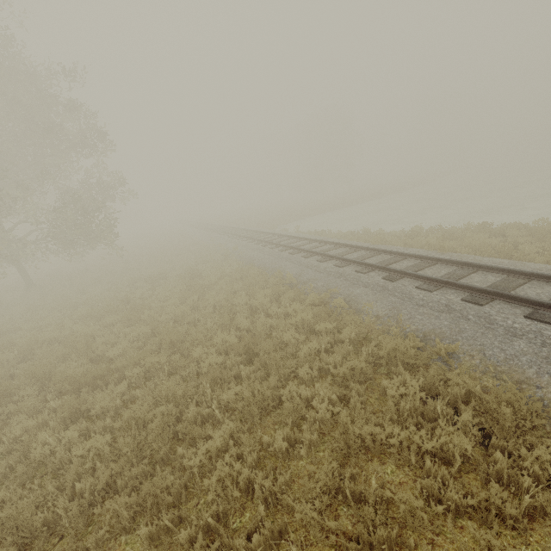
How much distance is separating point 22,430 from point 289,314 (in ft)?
21.9

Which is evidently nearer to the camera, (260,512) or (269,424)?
(260,512)

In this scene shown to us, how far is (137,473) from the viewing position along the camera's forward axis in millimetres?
4258

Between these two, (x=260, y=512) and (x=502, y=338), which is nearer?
(x=260, y=512)

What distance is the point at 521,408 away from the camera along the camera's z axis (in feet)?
12.4

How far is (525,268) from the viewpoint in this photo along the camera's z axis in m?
7.95

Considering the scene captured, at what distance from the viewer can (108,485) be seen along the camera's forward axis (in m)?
4.40

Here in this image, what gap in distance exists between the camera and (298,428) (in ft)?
15.7

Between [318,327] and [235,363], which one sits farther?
[318,327]

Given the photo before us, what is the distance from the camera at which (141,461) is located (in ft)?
15.5

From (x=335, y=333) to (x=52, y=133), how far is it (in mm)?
20327

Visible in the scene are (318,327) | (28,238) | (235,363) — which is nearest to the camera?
(235,363)

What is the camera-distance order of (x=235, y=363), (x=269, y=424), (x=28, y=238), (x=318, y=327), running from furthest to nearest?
(x=28, y=238) > (x=318, y=327) > (x=235, y=363) > (x=269, y=424)

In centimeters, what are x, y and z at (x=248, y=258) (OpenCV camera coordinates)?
(-154, -95, 1559)

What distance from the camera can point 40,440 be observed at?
5184mm

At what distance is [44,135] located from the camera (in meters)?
15.4

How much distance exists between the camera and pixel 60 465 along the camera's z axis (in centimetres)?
477

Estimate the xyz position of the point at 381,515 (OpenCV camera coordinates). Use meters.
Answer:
(1.23, 2.77, 3.18)
